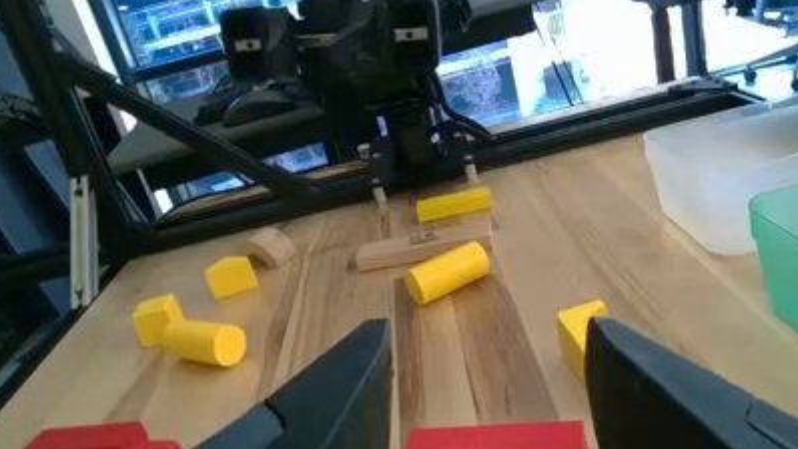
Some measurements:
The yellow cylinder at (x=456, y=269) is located 387 millimeters from the end effector's fingertips.
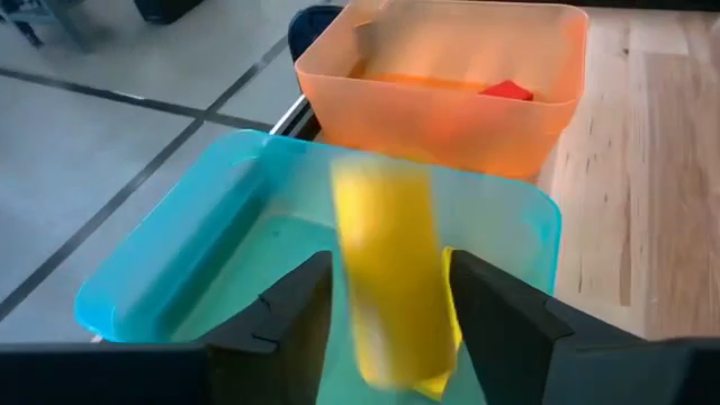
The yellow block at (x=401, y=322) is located 16 millimeters from the end effector's fingertips.
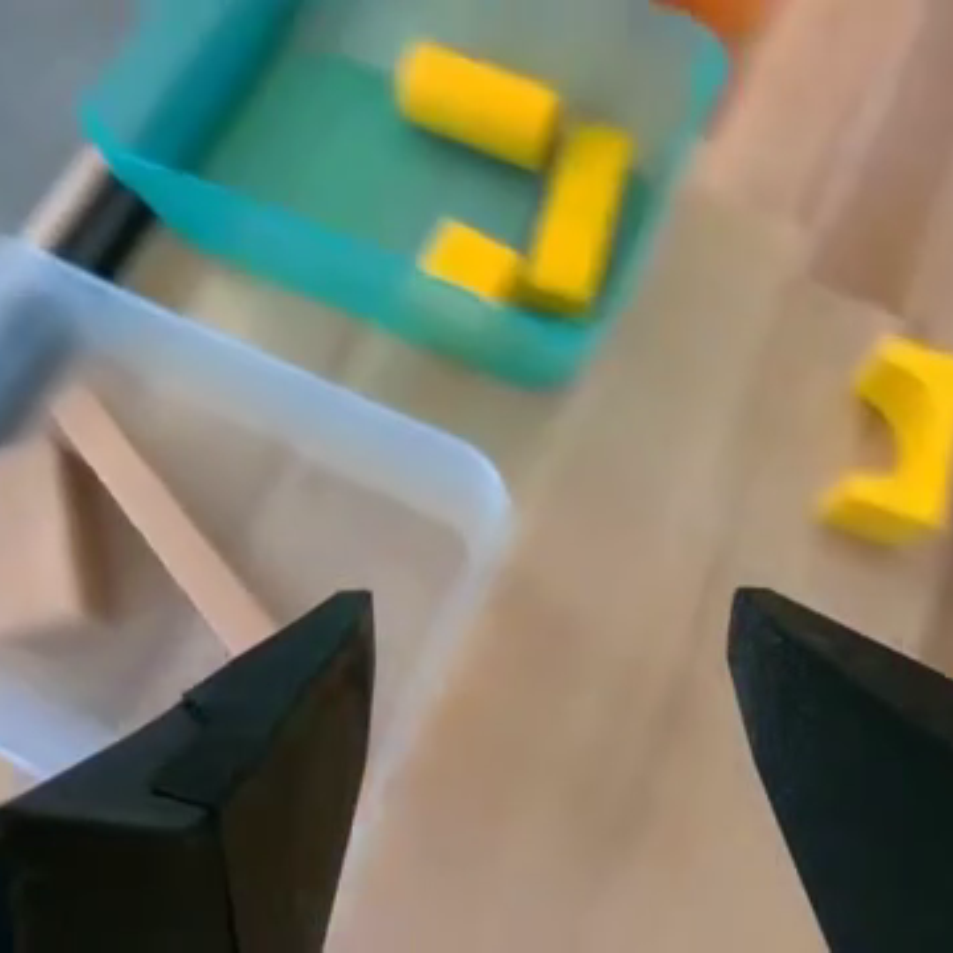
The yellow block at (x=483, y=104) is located 262 millimeters from the end effector's fingertips.
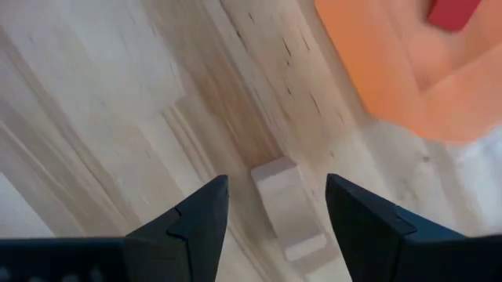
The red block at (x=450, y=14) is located 181 millimeters from the end effector's fingertips.
